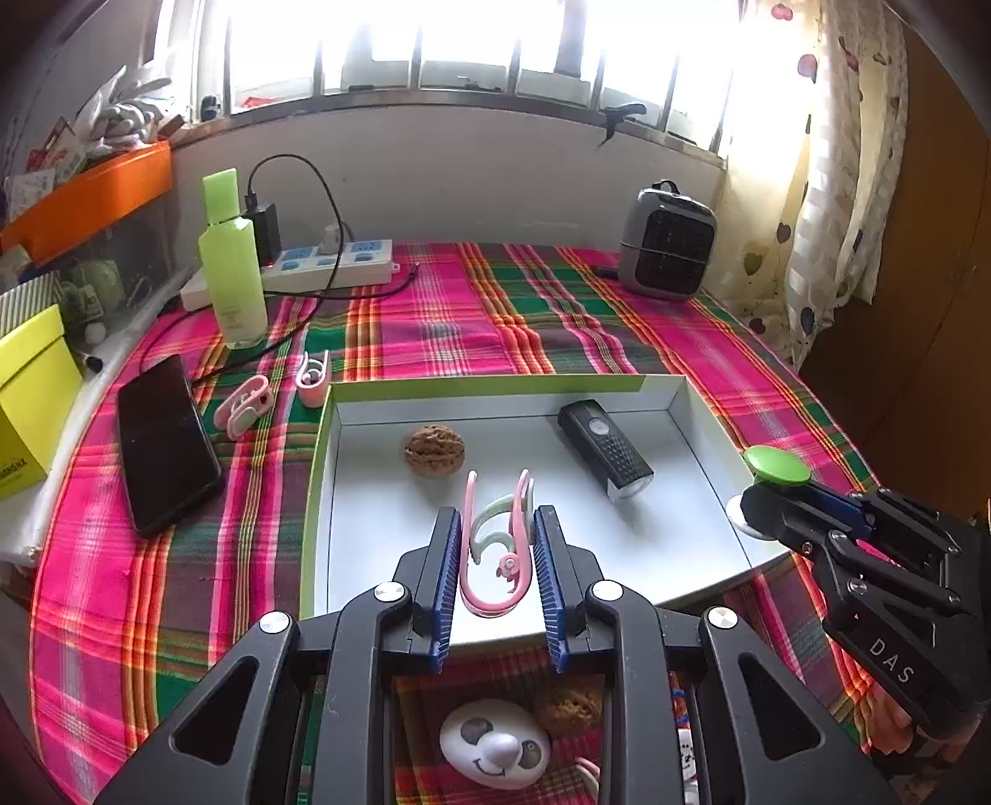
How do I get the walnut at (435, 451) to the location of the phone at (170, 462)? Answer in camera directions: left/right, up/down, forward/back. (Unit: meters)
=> left 0.174 m / down 0.011 m / back 0.022 m
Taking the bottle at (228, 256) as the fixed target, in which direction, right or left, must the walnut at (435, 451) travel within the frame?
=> left
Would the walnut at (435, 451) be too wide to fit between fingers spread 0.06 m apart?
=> no
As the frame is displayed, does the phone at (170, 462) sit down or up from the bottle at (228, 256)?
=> down
